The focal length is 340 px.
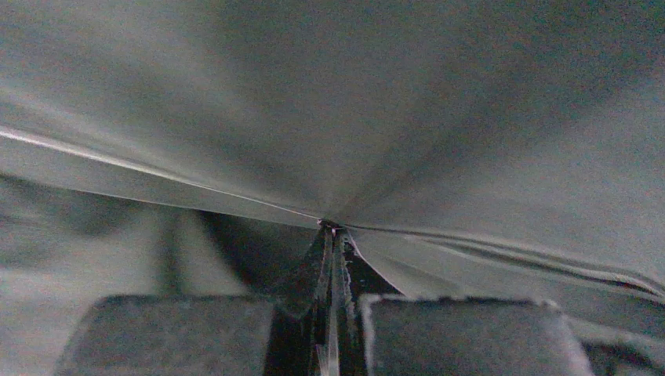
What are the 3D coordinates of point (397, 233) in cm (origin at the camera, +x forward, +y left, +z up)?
(18.2, -3.3, -2.2)

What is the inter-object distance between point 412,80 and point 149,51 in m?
0.095

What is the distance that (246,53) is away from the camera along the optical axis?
4.67 inches

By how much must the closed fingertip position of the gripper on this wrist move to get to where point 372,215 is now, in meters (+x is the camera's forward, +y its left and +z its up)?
(0.026, -0.020, 0.006)

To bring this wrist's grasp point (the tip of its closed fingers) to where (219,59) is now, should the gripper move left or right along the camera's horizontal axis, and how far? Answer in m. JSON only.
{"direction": "left", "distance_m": 0.041}

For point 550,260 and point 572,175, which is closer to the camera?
point 572,175

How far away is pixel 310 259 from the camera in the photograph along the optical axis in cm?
10.4

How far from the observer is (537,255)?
197 millimetres

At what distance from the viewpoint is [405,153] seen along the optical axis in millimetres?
150

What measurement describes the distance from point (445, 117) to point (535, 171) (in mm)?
54

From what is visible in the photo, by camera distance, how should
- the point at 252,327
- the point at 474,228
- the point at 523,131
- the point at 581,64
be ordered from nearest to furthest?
the point at 252,327
the point at 581,64
the point at 523,131
the point at 474,228

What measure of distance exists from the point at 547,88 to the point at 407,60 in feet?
0.175

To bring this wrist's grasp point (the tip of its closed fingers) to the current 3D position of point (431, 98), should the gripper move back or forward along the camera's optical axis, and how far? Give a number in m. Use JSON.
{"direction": "back", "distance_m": 0.019}

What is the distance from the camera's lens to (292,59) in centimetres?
12.0

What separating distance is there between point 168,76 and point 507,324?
0.442ft

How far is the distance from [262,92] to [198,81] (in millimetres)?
24

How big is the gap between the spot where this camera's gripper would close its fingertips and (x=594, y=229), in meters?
0.141

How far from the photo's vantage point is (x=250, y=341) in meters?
0.031

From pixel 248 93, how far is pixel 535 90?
108mm

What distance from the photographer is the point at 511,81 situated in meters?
0.122

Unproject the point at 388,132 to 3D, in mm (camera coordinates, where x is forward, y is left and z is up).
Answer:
(142, -22, 25)

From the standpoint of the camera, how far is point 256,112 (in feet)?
0.451

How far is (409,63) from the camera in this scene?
12.0 centimetres

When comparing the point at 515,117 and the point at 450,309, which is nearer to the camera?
the point at 450,309

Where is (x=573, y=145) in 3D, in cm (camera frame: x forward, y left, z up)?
(14.2, -10.0, 2.0)

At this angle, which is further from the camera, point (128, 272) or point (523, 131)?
point (128, 272)

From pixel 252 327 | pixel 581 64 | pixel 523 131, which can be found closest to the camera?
pixel 252 327
